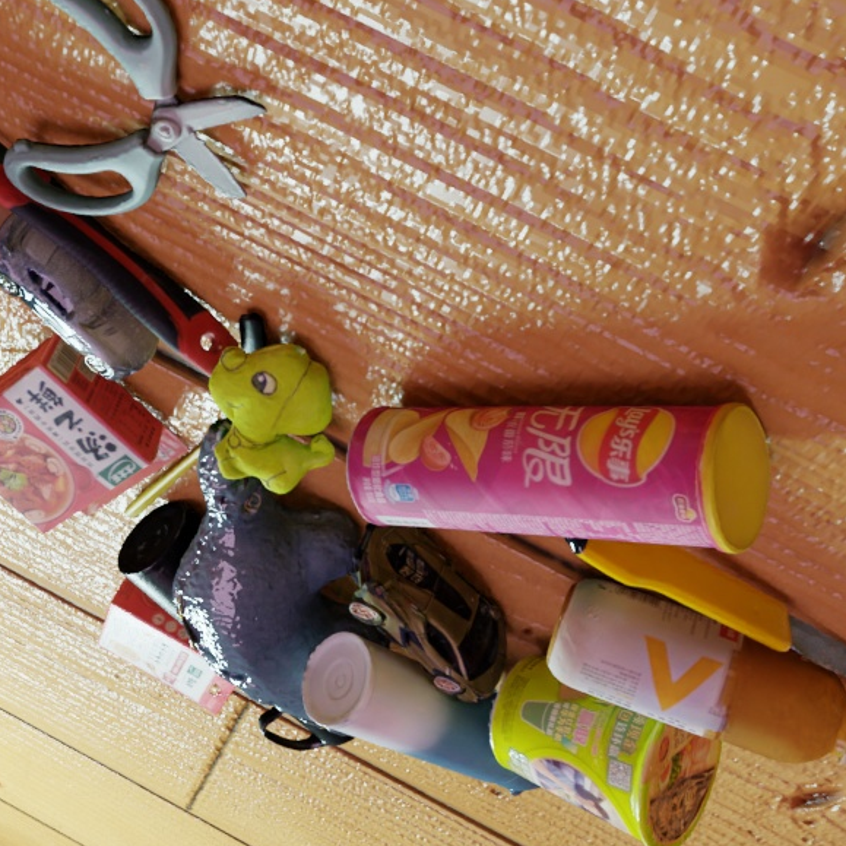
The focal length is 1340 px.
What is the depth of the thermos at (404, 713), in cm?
93.3
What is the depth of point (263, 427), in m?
0.774
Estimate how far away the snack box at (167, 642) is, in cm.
116.6
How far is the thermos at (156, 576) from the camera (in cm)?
103.9
